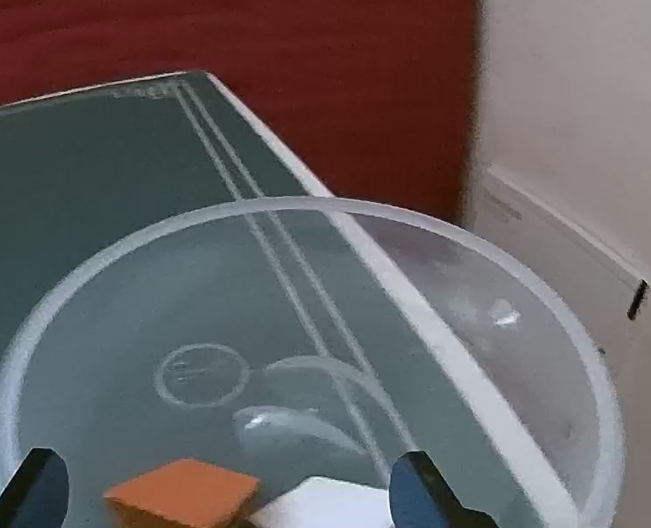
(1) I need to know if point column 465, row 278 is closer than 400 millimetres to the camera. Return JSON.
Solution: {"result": true}
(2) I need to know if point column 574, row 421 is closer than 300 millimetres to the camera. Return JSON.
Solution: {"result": true}
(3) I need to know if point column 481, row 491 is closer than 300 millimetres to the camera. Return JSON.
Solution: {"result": true}
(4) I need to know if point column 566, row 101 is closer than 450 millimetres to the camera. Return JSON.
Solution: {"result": false}
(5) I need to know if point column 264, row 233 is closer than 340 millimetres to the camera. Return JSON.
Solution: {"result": true}
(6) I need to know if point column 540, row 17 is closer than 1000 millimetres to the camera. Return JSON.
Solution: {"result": true}
